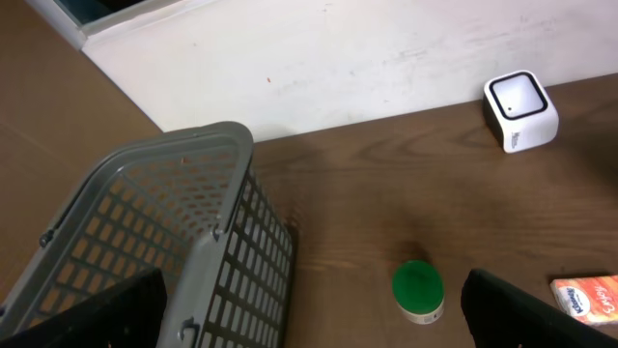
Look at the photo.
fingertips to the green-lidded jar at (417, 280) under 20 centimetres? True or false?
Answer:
False
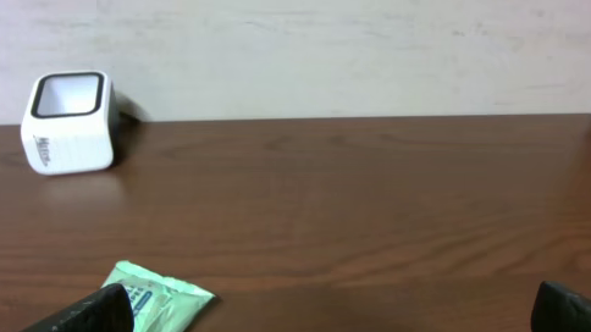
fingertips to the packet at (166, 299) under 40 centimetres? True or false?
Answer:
True
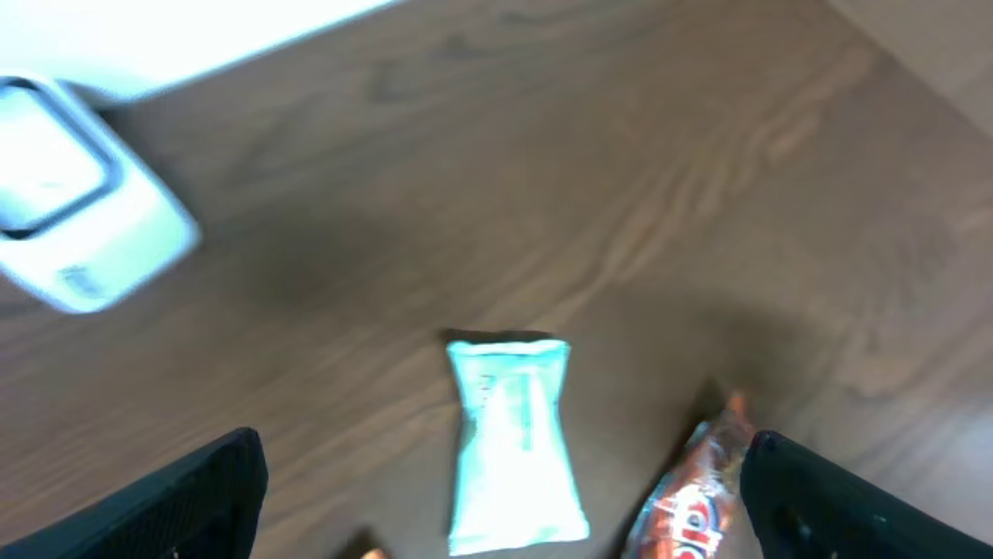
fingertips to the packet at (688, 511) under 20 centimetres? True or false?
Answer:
False
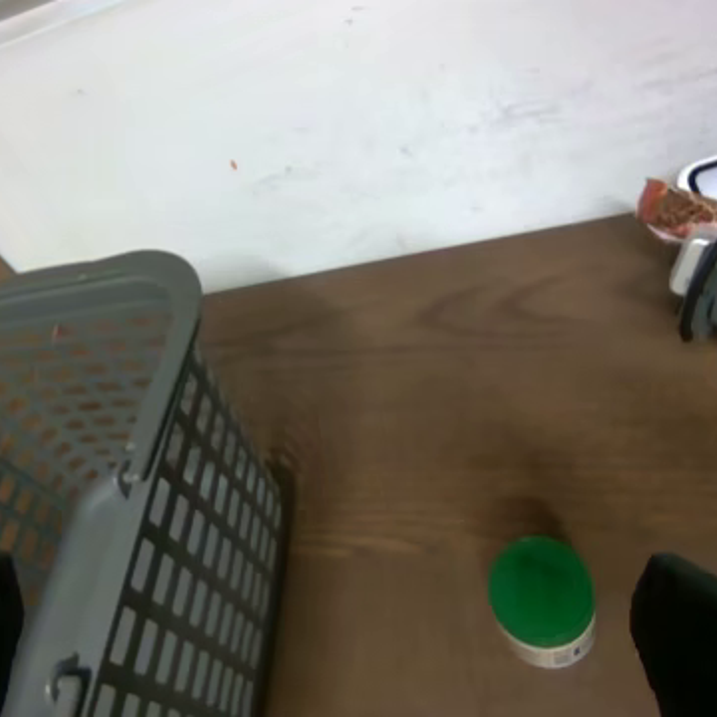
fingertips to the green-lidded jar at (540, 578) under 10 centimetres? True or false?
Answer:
False
